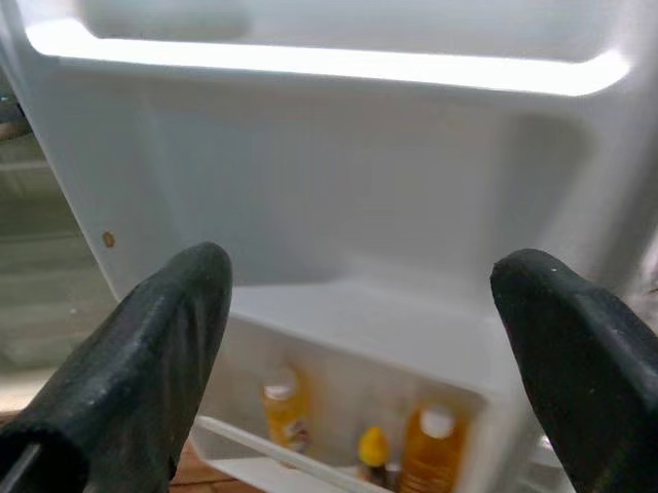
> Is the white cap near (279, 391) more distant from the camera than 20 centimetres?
Yes
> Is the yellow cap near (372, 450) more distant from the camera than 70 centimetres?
No
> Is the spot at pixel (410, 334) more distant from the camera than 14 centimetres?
Yes
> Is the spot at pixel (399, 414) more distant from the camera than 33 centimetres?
Yes
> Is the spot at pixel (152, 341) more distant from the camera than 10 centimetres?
No
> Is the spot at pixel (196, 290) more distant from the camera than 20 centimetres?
No
